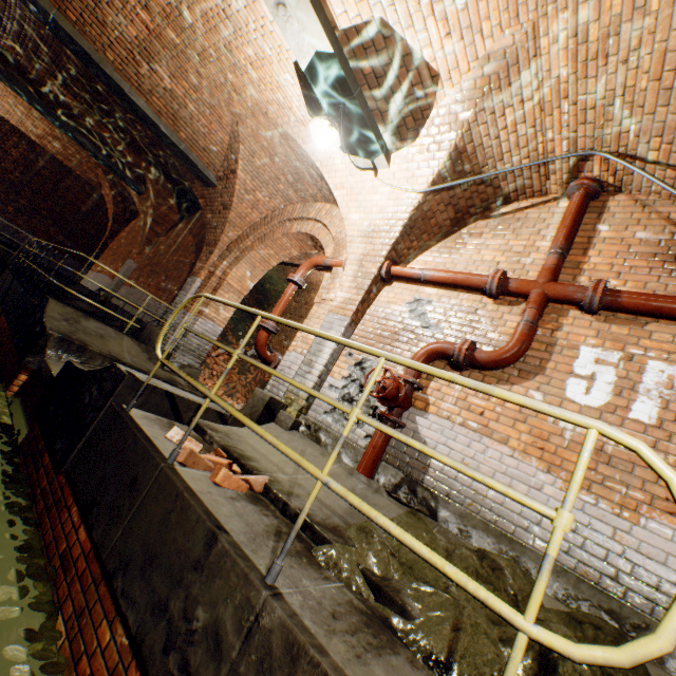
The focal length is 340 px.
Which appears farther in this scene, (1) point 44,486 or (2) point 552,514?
(1) point 44,486

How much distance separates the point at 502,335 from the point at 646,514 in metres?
1.99

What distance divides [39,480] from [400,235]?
5.13 metres

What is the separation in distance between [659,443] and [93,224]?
18474 millimetres

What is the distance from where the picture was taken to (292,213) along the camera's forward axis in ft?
25.0

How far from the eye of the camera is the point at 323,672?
1.31 metres

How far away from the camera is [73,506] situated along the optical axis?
2.84 metres

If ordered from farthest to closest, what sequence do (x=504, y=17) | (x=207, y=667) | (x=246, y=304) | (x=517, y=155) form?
(x=246, y=304) → (x=517, y=155) → (x=504, y=17) → (x=207, y=667)

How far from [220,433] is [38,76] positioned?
35.3ft

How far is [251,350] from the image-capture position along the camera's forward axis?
1277cm

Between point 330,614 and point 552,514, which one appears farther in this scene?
point 330,614

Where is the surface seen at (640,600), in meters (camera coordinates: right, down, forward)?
(2.23, 1.94, 2.49)

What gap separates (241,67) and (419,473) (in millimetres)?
6247

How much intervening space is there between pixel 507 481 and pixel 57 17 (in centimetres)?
943

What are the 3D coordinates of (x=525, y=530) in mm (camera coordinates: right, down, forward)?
(1674, 1721, 3018)

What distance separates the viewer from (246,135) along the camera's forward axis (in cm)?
654

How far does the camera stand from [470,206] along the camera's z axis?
4.87 meters

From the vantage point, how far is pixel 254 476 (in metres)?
2.90

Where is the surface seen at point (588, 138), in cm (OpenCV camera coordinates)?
(273, -217, 368)

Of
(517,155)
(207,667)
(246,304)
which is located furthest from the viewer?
(246,304)

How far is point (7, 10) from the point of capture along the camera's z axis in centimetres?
679

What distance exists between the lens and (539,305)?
372cm

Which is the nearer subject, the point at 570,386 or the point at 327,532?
the point at 327,532
